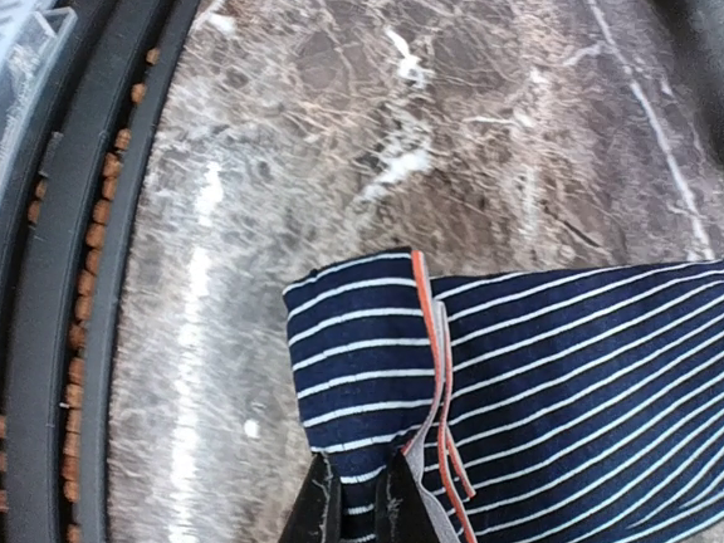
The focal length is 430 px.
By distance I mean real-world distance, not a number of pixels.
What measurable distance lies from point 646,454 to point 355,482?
97 mm

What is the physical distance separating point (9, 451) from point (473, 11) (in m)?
0.24

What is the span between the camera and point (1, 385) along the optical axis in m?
0.10

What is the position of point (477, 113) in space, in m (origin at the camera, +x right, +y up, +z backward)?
(0.041, 0.056, -0.142)

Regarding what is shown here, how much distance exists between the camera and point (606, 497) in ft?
0.34

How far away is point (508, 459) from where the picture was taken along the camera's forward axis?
0.11 meters

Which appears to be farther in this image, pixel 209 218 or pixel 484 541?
pixel 209 218

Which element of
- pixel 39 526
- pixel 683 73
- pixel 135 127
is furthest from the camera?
pixel 683 73

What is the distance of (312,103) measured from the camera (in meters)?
0.14

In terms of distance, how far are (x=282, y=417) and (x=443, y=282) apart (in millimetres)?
59

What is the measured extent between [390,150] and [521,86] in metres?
0.06

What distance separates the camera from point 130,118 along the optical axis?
0.424ft

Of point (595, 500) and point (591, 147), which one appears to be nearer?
point (595, 500)

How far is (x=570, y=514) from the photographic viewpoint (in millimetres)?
102

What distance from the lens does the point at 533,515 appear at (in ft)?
0.34

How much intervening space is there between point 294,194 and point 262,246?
0.75 inches

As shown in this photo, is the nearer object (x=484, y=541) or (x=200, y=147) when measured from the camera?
(x=484, y=541)

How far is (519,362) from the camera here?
0.381 feet

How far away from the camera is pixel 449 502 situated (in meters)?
0.10

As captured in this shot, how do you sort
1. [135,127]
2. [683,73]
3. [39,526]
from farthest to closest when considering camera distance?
[683,73] → [135,127] → [39,526]

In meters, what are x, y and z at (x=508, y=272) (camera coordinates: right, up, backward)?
(0.045, 0.000, -0.126)

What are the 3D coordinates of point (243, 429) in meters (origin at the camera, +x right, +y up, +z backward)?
(-0.032, -0.042, -0.107)
